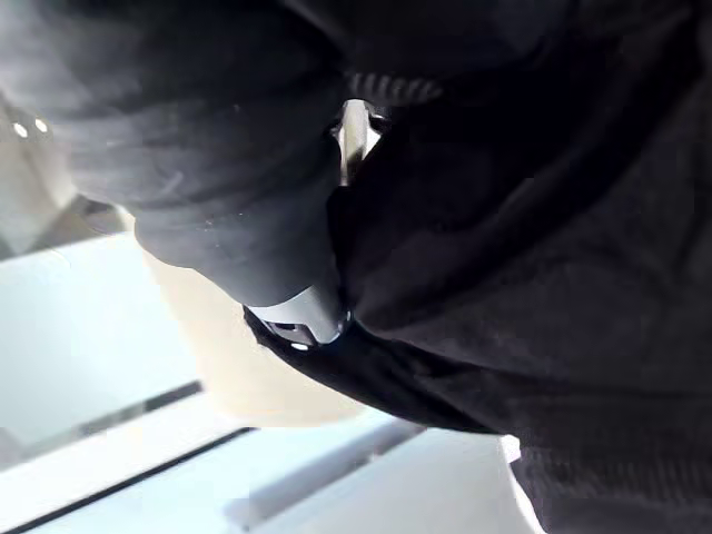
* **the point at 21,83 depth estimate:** 1.6 in.
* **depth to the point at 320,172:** 2.7 in.
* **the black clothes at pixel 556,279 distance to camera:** 3.2 in.
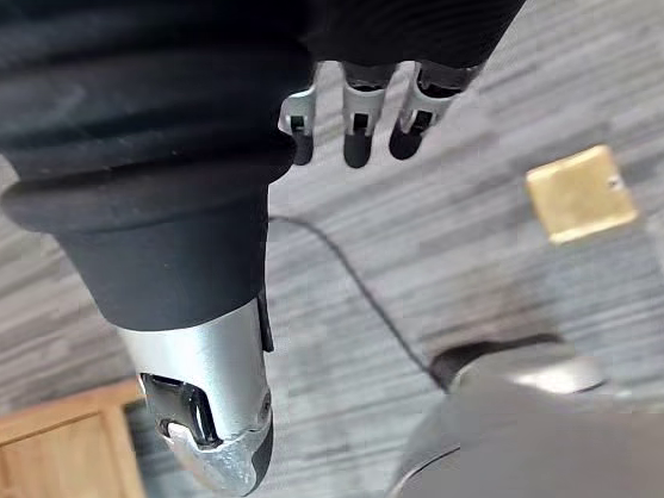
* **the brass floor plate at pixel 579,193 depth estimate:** 21.0 in.
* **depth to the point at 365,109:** 5.5 in.
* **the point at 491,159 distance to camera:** 22.8 in.
